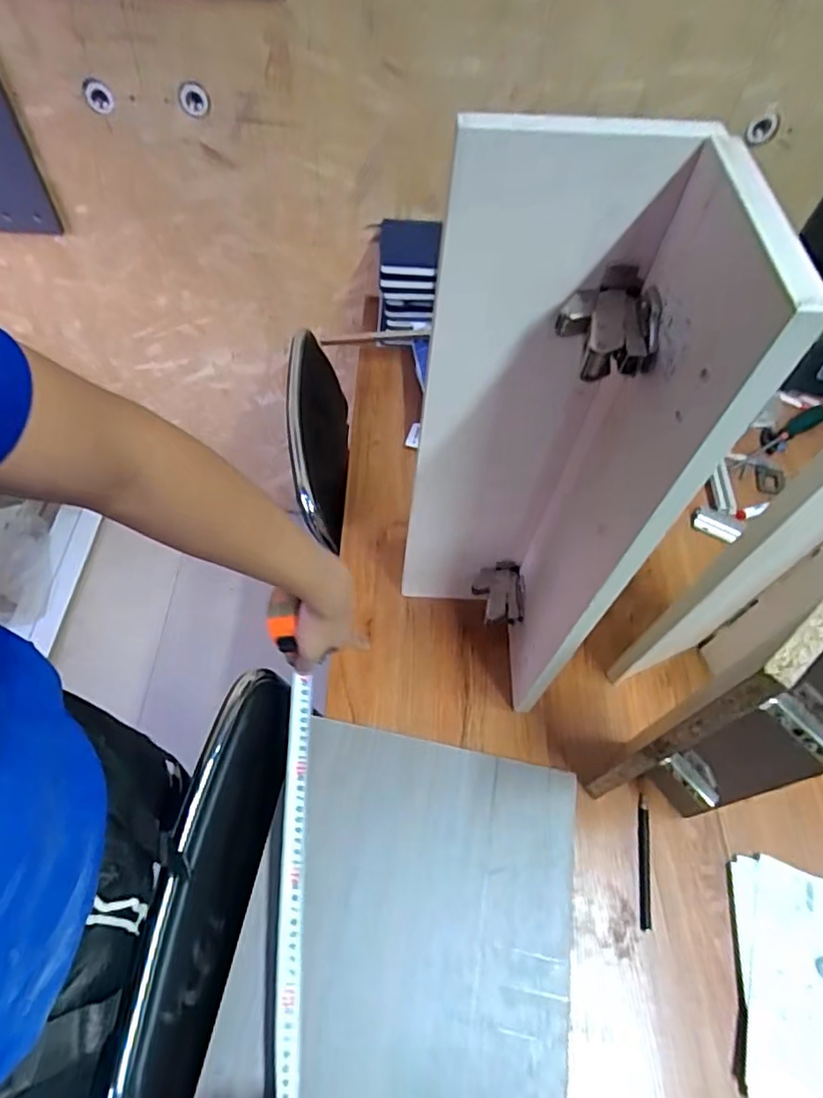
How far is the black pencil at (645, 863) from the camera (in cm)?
66.1
